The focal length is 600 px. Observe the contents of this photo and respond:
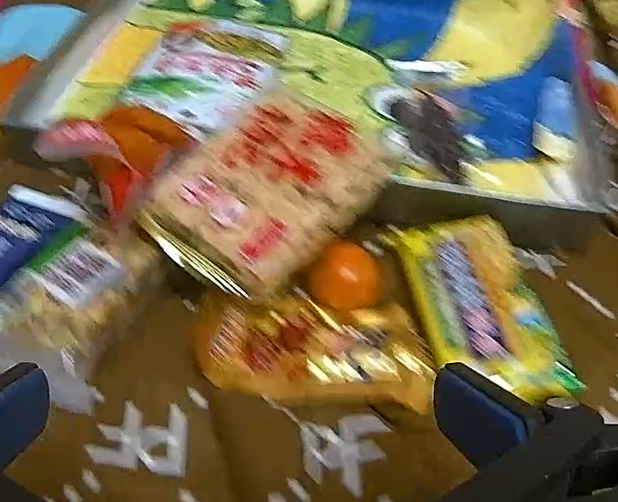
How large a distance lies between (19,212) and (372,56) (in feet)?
0.89

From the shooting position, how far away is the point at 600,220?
28.4 centimetres

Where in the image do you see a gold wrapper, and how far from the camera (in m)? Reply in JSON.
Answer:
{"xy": [313, 352], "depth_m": 0.228}

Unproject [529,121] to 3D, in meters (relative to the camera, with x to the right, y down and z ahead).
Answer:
(0.149, -0.085, 0.375)

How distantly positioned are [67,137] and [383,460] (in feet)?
0.52

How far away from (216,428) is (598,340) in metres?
0.16

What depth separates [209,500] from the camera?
18.7 centimetres

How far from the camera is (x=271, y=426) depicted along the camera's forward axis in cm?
20.2

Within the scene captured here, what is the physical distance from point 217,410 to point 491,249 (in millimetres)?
142

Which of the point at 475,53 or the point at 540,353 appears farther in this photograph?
the point at 475,53

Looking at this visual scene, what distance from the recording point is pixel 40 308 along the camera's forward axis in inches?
8.24

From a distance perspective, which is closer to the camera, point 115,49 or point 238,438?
point 238,438

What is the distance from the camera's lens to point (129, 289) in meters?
0.23

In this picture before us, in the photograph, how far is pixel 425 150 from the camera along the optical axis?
0.34 metres

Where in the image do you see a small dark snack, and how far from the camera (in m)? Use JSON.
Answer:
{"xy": [429, 129], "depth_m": 0.354}

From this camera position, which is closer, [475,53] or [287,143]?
[287,143]

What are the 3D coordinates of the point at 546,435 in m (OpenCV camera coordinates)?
(0.036, 0.028, 0.082)

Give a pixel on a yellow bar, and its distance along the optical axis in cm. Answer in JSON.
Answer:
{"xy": [476, 304], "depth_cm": 24.3}

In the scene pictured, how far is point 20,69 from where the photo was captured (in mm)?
378

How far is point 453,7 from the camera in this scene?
452 mm

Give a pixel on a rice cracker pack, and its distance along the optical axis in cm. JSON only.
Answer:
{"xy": [274, 193], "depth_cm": 25.5}
